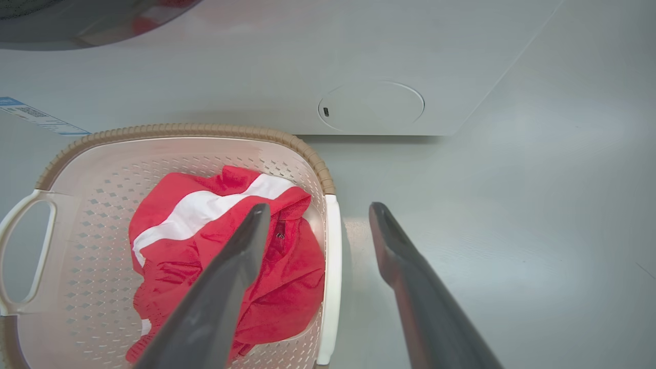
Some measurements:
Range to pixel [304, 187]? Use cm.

26.5cm

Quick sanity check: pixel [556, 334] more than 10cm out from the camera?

yep

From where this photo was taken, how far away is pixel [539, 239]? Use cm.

27.8cm

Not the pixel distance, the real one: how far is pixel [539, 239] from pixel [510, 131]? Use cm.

13.4cm

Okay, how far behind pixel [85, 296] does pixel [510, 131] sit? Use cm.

6.5cm

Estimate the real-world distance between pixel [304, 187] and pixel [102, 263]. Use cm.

23.3cm

